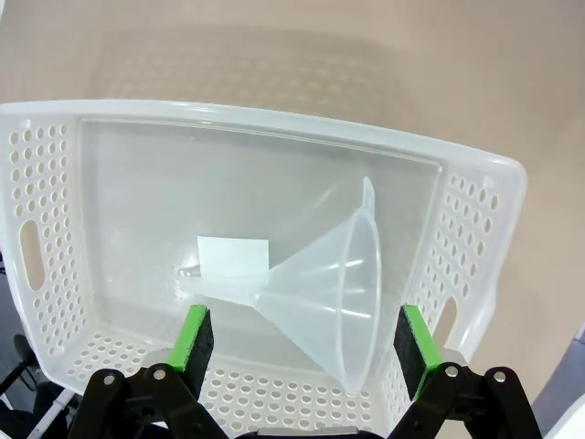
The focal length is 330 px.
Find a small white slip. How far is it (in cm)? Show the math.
Position in the image: (233, 254)
Opposite edges: (198, 257), (268, 257)
Apparent span = 268 − 198 = 70 px
Real span ≈ 5.1 cm
Depth = focal length × real span / apparent span = 330 × 5.1 / 70 = 24.0 cm
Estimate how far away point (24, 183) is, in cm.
16.6
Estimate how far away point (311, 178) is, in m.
0.206
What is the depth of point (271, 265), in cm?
22.7
